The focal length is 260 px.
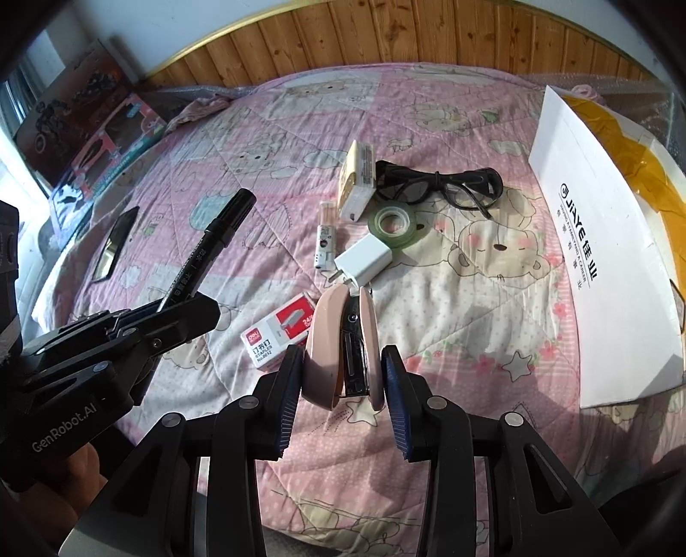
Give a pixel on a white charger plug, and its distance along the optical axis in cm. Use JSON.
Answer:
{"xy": [365, 259], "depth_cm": 22.2}

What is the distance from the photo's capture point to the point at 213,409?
205 millimetres

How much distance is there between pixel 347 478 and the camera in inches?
6.28

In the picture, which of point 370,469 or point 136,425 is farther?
point 136,425

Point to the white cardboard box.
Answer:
[609,274]

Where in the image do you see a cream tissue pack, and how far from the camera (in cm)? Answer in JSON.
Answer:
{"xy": [358, 180], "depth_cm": 22.5}

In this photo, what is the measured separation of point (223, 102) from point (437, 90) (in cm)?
54.8

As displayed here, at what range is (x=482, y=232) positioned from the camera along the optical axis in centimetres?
22.8

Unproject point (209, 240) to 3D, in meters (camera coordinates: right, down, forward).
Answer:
(-0.068, -0.023, 0.126)

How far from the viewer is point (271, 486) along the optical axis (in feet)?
0.540

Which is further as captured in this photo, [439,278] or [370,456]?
[439,278]

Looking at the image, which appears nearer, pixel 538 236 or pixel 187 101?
pixel 538 236

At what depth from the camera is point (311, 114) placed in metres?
0.408

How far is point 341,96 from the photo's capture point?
0.425 meters

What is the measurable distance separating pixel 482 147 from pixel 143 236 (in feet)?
1.813

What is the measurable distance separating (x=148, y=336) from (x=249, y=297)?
161mm

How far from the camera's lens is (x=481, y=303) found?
0.651 ft

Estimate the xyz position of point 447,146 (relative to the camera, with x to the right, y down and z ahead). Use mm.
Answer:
(142, -181, 294)

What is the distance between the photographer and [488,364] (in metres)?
0.175

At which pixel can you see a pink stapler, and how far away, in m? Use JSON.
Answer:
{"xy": [343, 343], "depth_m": 0.115}

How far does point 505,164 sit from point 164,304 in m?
0.374

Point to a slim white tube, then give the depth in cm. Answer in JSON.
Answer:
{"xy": [325, 236], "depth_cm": 25.3}
